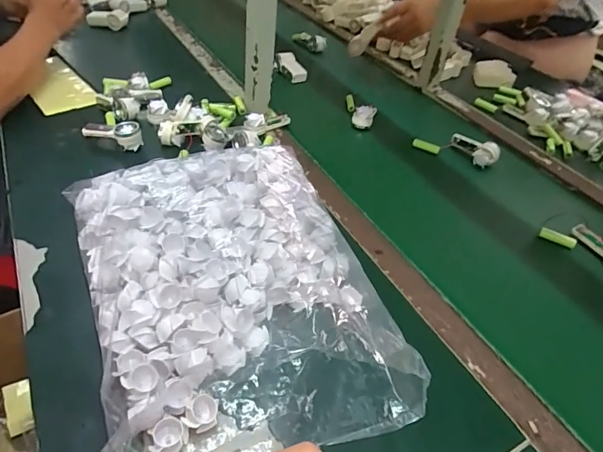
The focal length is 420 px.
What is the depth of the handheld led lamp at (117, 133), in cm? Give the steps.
Opposite edges: (81, 134), (142, 134)
Actual span ≈ 9.6 cm
Apparent span = 142 - 81 = 61 px
Distance from the camera = focal length · actual span / apparent span = 420 · 9.6 / 61 = 66.1 cm
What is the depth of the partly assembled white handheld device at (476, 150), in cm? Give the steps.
Opposite edges: (450, 143), (500, 156)
Actual span ≈ 9.6 cm
Apparent span = √((500 - 450)² + (156 - 143)²) = 52 px
Distance from the camera = focal length · actual span / apparent span = 420 · 9.6 / 52 = 77.5 cm
